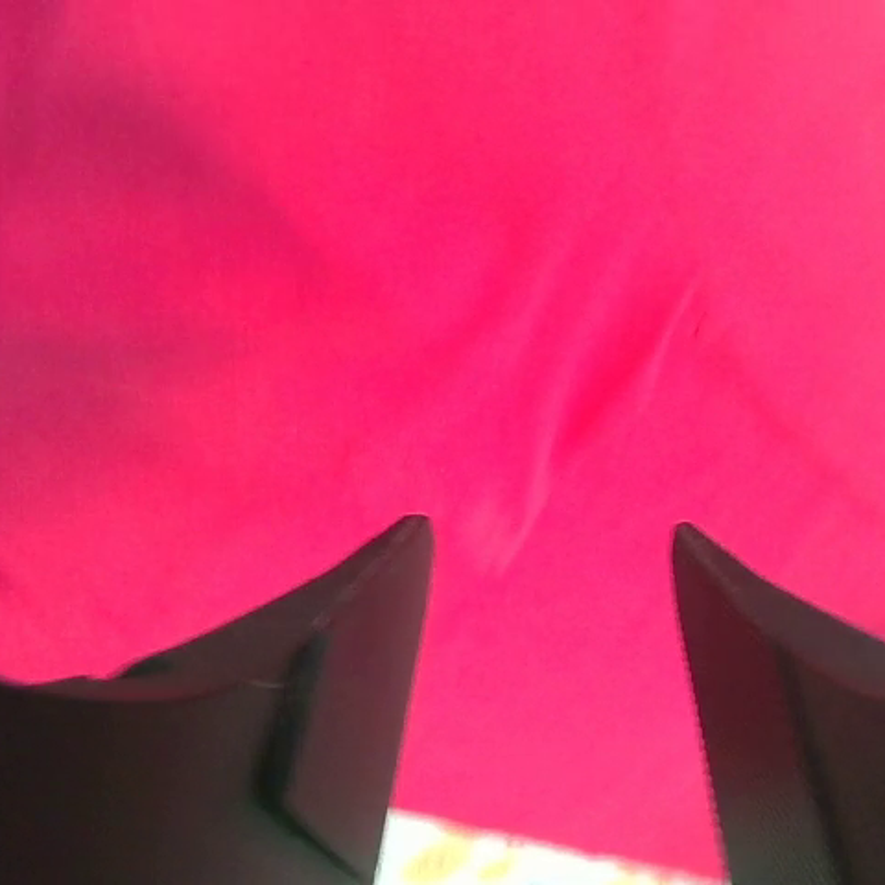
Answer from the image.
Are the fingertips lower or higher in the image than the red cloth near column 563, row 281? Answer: The fingertips are lower in the image.
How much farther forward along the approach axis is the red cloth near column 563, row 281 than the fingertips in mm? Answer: Roughly 93 mm ahead of the tips.
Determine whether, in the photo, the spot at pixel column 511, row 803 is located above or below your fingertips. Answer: The spot at pixel column 511, row 803 appears below the fingertips in the photo.
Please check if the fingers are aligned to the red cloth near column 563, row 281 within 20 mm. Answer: yes
